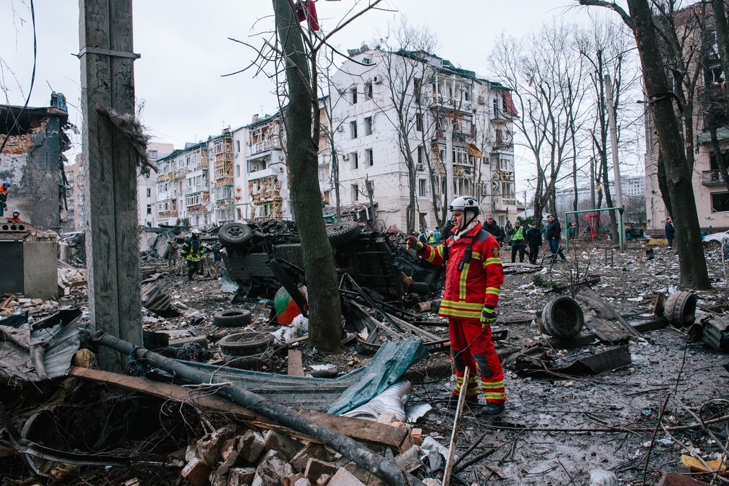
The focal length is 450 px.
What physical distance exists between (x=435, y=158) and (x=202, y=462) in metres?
38.8

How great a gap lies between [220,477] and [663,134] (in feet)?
30.6

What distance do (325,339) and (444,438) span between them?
8.51ft

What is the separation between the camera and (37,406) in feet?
9.40

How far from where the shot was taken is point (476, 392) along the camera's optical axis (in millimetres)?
4172

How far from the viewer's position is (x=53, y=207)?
76.1 ft

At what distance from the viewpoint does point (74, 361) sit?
3207 mm

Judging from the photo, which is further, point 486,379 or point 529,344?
point 529,344

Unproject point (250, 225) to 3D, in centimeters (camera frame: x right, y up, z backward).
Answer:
(-288, 45, -1147)

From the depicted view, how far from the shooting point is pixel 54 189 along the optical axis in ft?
68.4

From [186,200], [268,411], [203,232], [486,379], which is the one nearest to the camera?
[268,411]

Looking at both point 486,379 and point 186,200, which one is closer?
point 486,379

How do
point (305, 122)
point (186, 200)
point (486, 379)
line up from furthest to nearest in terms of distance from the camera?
point (186, 200) → point (305, 122) → point (486, 379)

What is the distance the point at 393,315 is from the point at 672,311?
391 cm

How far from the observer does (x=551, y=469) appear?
9.57ft

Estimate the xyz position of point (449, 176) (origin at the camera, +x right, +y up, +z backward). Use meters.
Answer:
(5.04, 3.96, -26.98)

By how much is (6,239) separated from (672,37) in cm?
2012

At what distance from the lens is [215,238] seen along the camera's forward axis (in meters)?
23.6

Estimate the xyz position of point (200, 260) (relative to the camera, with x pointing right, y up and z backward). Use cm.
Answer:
(-567, -60, -1565)

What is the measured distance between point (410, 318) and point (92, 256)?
4621 millimetres

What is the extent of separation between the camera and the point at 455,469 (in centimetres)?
287

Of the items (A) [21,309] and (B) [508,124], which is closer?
(A) [21,309]

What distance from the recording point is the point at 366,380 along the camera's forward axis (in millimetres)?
3801
